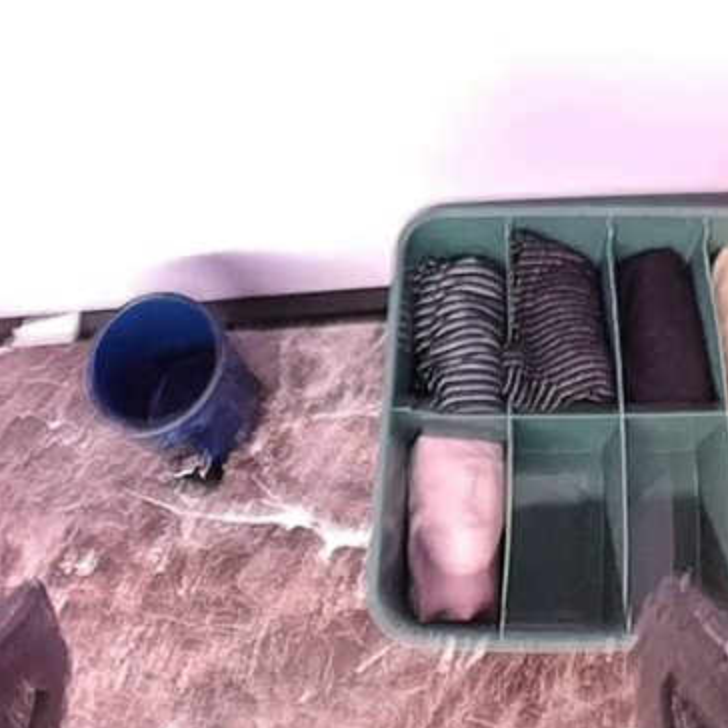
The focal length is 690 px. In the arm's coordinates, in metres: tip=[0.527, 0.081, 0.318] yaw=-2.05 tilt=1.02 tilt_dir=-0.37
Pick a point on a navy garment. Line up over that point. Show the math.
Navy garment: pixel (661, 329)
Going straight down, the gripper lands at: (446, 679)
Gap right in the picture ≈ 0.133 m
Gap up in the picture ≈ 0.169 m
Picture right, in the arm's axes = (cos(yaw), sin(yaw)) = (cos(-2.05), sin(-2.05)) = (-0.461, -0.887)
Picture up, in the arm's axes = (-sin(yaw), cos(yaw)) = (0.887, -0.461)
Move = gap right × picture right + gap up × picture up = 0.133 × (-0.461, -0.887) + 0.169 × (0.887, -0.461) = (0.089, -0.196) m
Goal = tip + move = (0.527, 0.081) + (0.089, -0.196) = (0.616, -0.115) m
Distance to move = √(0.089² + (-0.196)²) = 0.215 m
Lined up before the move (within 0.02 m)? 0.215 ≥ 0.02, so no
